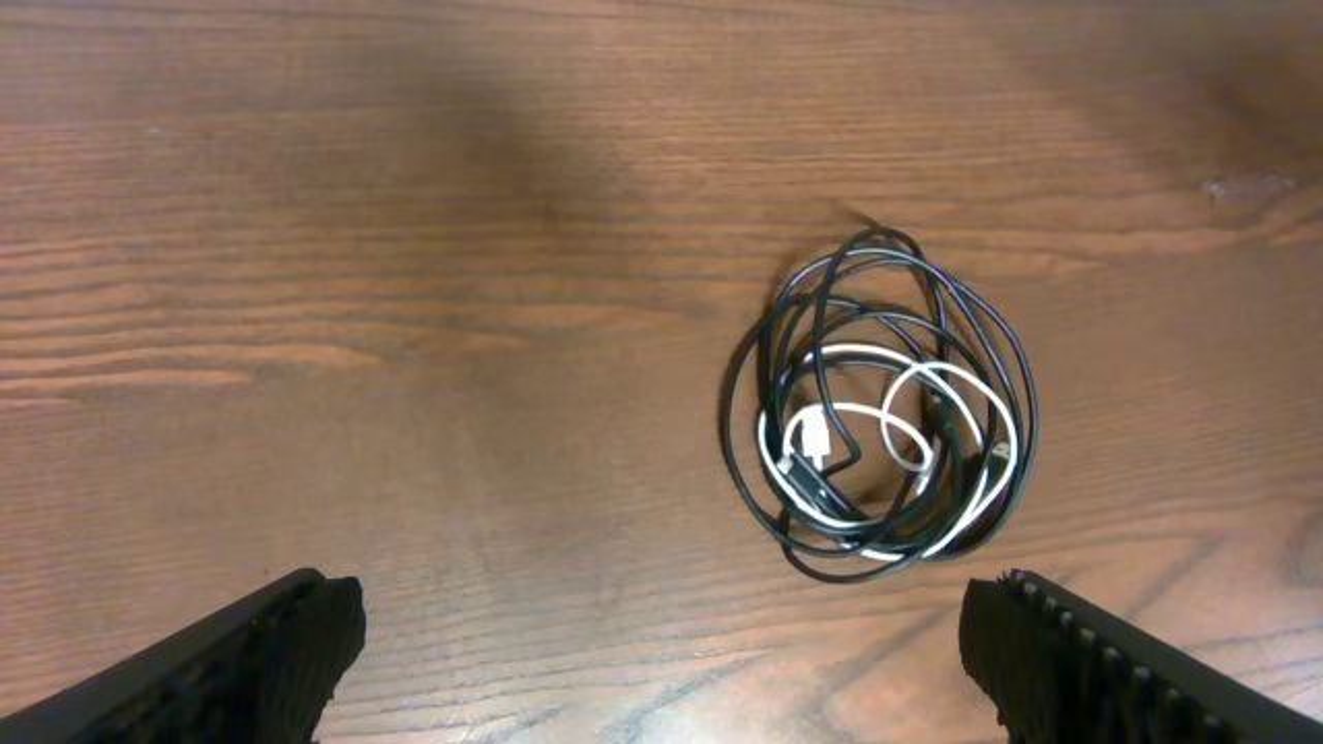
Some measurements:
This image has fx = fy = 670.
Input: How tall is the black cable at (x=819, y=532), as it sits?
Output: 3.0 cm
